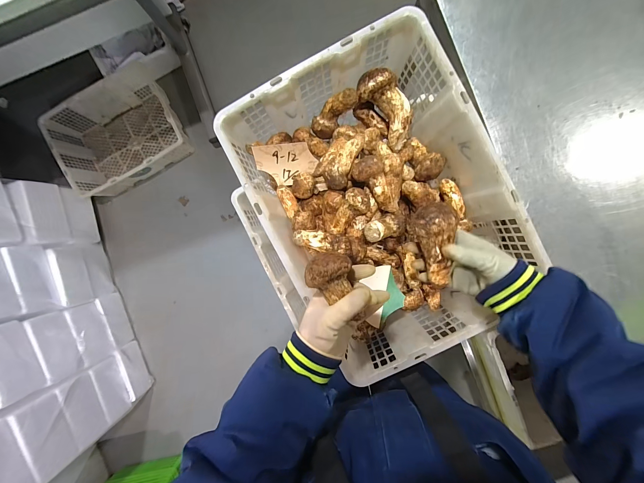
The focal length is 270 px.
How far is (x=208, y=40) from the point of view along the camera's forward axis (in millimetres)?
1211

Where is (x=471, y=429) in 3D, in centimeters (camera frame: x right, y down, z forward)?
(19.4, 24.4, 35.4)

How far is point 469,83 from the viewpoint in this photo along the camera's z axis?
17.14 inches

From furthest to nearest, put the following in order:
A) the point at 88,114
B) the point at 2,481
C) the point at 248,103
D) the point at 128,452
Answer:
the point at 128,452 > the point at 88,114 > the point at 2,481 > the point at 248,103

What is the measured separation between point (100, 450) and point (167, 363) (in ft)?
1.548

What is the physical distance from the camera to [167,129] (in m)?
1.199

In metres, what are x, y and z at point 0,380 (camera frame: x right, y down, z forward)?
(-0.955, 0.415, 0.809)

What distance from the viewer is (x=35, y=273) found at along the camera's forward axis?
0.997 meters

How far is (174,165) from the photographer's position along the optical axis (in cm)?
119.2

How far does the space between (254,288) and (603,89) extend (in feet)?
4.005

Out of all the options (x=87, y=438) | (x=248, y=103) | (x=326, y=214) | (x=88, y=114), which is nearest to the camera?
(x=248, y=103)

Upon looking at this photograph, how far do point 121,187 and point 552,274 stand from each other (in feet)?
4.917

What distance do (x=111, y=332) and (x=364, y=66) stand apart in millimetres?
1377

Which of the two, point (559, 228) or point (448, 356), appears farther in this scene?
point (448, 356)

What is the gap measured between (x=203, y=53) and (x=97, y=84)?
435 mm

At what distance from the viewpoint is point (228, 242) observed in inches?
49.47

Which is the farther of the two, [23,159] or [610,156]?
[23,159]

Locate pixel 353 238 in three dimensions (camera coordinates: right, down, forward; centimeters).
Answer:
(5.7, -0.5, 48.8)

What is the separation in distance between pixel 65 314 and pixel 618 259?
1.588 meters

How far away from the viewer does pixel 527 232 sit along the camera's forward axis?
40.6 centimetres

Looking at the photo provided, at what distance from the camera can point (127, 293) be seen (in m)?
1.265

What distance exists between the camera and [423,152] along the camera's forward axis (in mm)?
512

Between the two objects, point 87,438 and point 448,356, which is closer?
point 87,438
